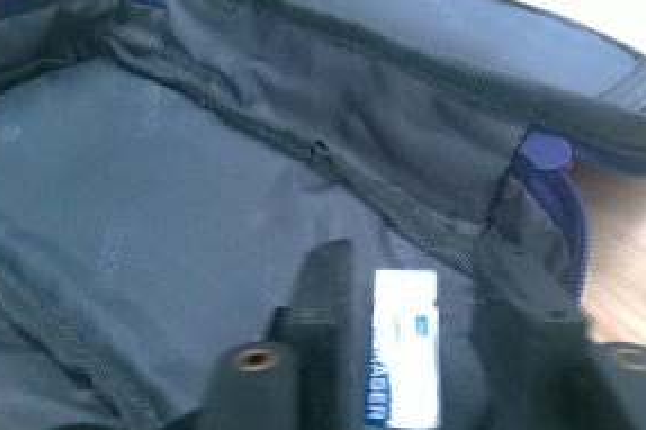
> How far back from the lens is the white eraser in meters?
0.122m
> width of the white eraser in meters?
0.016m
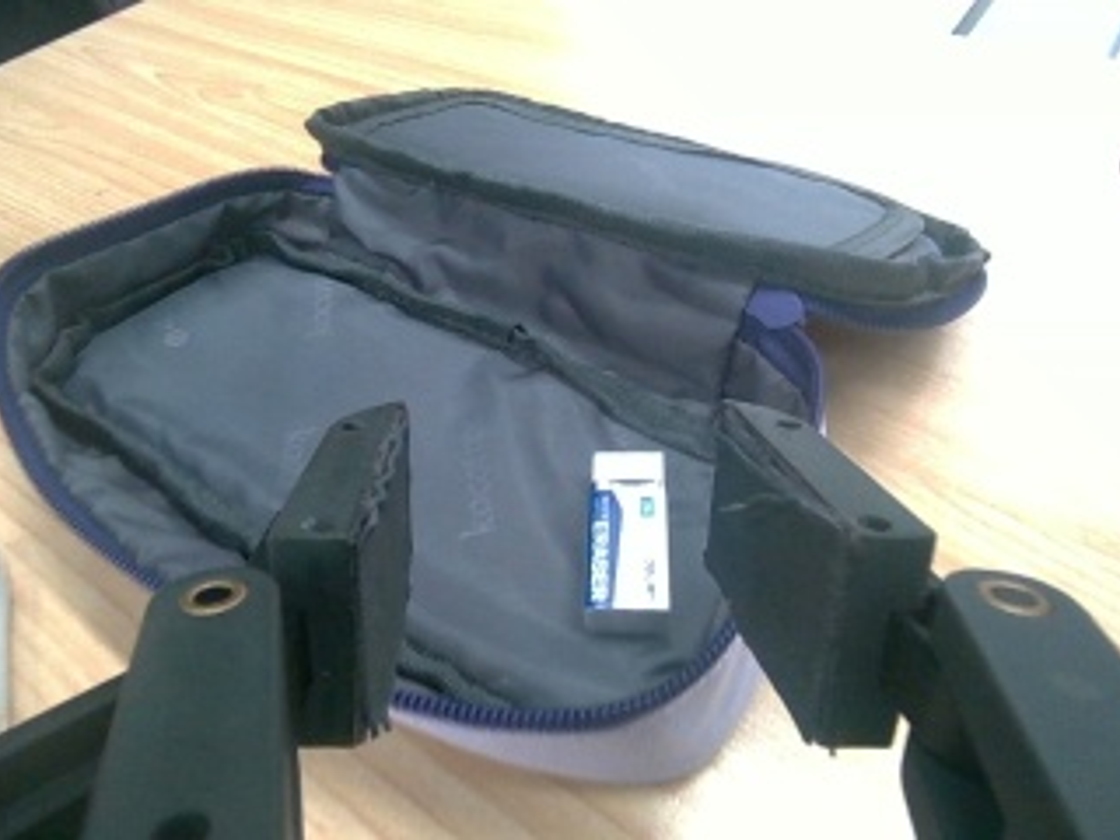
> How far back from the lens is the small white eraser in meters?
0.170m
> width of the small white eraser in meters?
0.017m
